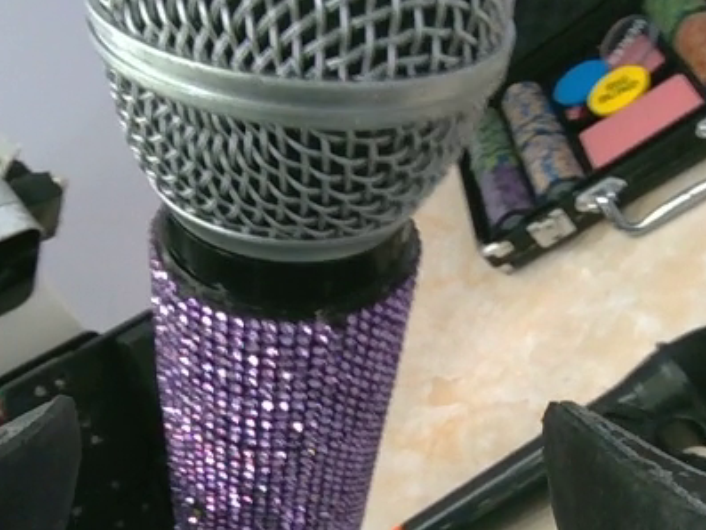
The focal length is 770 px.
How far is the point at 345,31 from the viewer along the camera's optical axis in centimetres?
8.5

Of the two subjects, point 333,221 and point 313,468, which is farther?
point 313,468

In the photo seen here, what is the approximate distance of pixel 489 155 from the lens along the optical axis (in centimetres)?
68.8

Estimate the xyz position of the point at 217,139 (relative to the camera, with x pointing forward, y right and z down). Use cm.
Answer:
(9.2, -1.6, -1.5)

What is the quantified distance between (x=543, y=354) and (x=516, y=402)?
0.04 m

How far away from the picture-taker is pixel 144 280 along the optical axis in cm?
85.4

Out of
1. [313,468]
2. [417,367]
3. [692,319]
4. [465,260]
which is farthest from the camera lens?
[465,260]

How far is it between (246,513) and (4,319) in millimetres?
128

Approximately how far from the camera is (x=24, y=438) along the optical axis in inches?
4.56

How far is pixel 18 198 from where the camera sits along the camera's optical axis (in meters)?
0.21

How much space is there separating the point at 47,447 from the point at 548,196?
20.65 inches

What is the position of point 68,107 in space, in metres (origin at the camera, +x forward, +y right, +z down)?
(0.781, -0.289, -0.159)

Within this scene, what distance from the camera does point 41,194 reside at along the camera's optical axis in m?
0.21

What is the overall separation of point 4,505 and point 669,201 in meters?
0.54

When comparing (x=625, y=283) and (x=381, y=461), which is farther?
(x=381, y=461)

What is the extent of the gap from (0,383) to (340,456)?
5.61 inches

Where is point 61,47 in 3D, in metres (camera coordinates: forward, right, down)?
(0.765, -0.289, -0.215)

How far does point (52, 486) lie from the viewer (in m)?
0.13

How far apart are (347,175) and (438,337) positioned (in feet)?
1.84

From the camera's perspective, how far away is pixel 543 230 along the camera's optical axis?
1.962 ft

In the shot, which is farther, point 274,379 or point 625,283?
point 625,283

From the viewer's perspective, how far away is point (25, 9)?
0.74 meters

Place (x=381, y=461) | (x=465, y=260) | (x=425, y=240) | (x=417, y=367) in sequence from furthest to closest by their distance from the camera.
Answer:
(x=425, y=240), (x=465, y=260), (x=417, y=367), (x=381, y=461)
